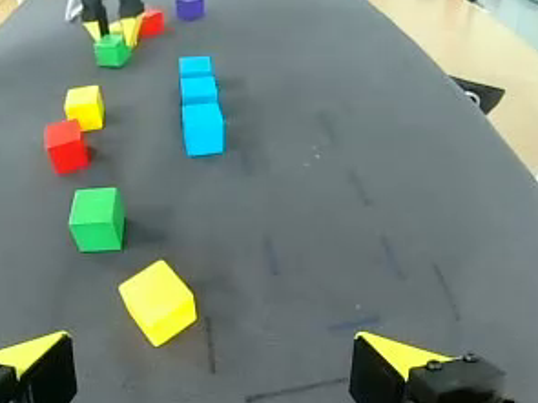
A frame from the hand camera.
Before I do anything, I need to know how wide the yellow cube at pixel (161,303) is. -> 3.1 centimetres
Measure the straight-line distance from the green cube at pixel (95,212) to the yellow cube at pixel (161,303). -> 7.9 centimetres
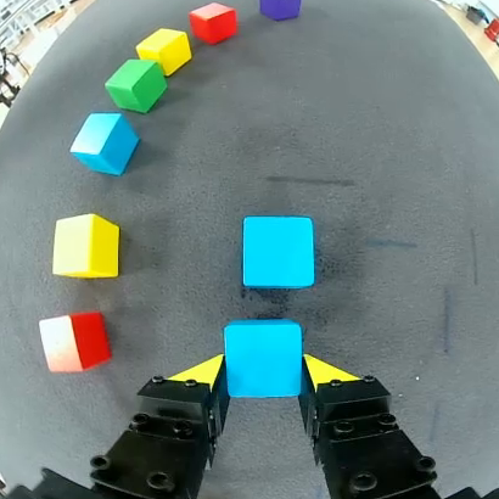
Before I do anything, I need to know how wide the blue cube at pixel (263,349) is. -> 2.8 centimetres
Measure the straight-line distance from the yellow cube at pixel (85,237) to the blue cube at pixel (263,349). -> 10.1 centimetres
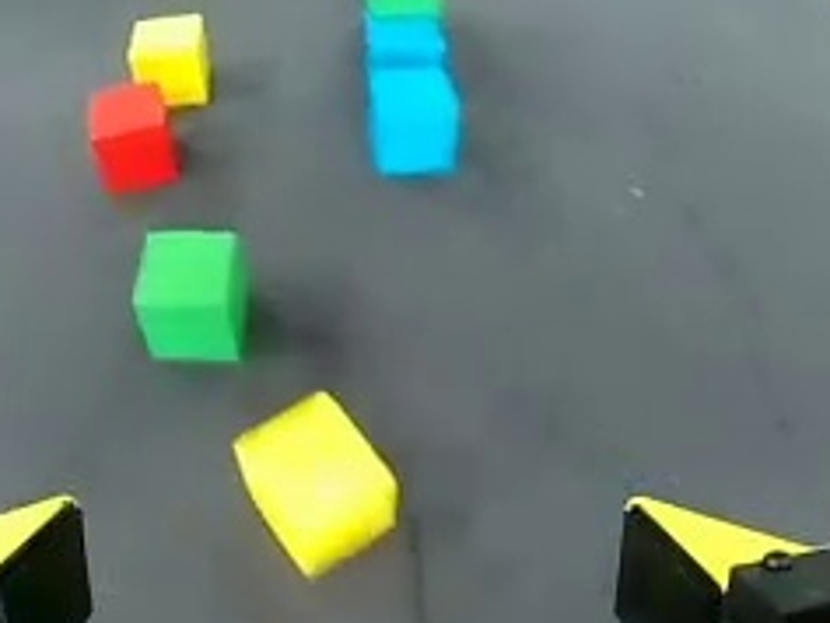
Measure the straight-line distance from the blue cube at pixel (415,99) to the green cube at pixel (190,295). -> 12.0 centimetres
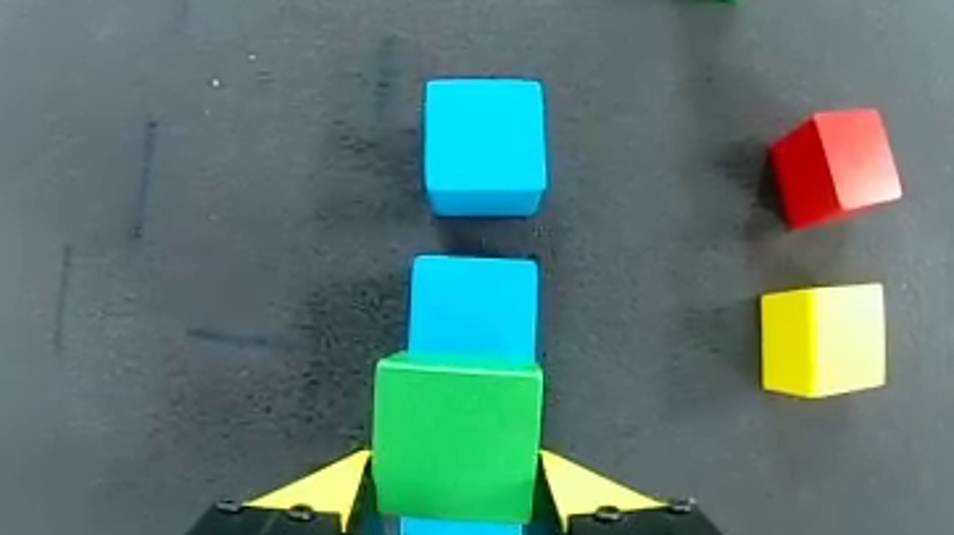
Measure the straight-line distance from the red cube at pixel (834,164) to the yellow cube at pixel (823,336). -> 5.0 centimetres
